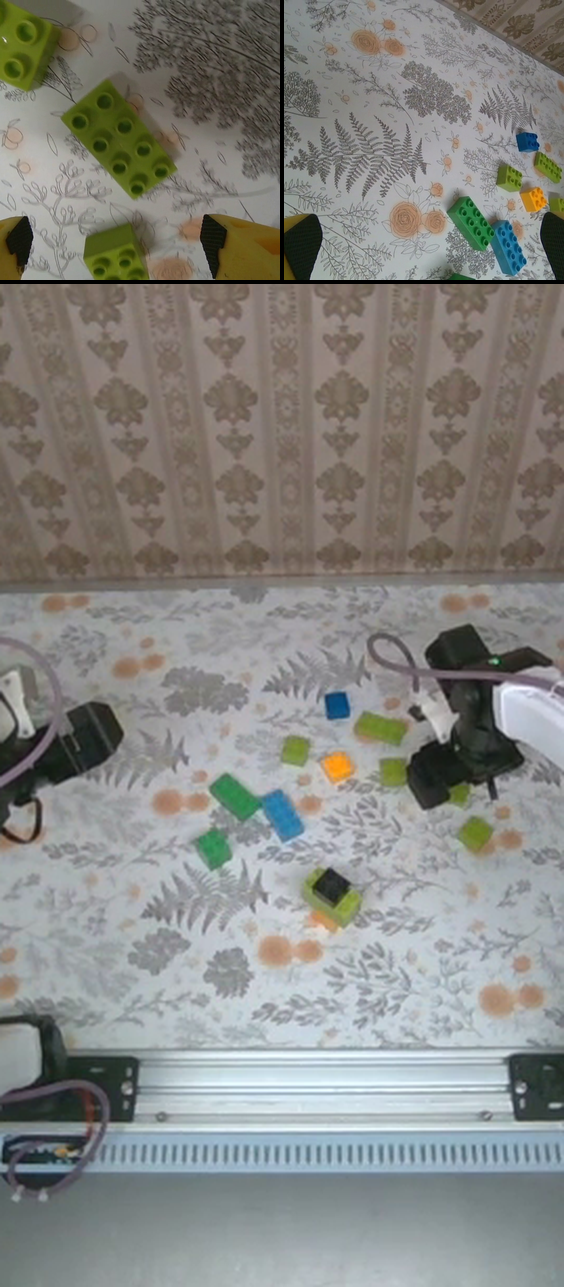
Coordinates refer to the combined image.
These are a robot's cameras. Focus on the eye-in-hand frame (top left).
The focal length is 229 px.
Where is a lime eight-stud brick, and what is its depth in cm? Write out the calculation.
Position in the image: (118, 140)
Endpoints: (83, 97), (156, 184)
Apparent size = sqrt((156 - 83)**2 + (184 - 97)**2) = 114 px
Physical size ~ 6.2 cm
Distance from the camera = focal length * physical size / apparent size = 229 * 6.2 / 114 = 12.5 cm
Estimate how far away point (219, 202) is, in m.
0.14
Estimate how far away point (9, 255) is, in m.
0.08
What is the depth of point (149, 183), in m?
0.13
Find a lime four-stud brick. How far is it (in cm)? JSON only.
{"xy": [7, 43], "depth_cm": 9.6}
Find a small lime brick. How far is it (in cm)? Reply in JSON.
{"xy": [115, 254], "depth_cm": 13.2}
